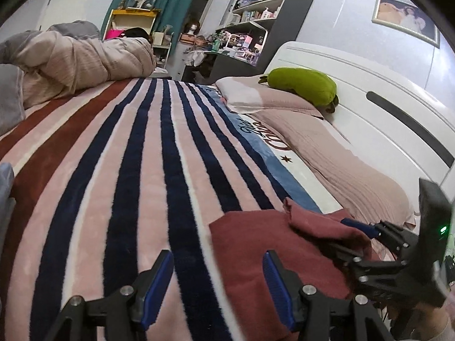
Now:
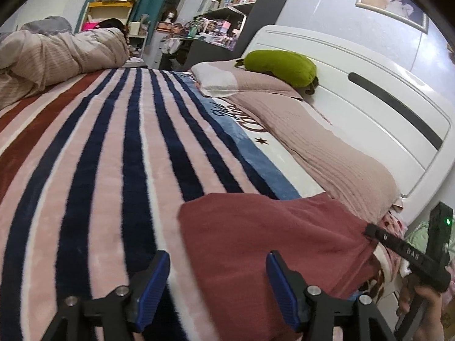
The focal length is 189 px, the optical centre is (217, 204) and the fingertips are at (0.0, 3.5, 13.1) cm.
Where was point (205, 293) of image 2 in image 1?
[231, 294]
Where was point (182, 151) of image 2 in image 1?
[217, 165]
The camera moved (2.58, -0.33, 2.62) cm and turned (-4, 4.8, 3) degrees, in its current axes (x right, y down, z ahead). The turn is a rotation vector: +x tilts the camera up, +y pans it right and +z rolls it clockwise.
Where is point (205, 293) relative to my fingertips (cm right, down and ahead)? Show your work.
Match in image 1: (231, 294)
Lens distortion: too large to triangulate
Depth: about 14.3 cm
Right of the camera: about -1.0 cm
Down from the camera: about 7.3 cm
From the fingertips = (right, down, depth) - fingertips = (-1.0, 7.3, 14.3) - (0.0, 3.5, 13.1) = (-1.0, 3.8, 1.2) cm
Between the fingers? no
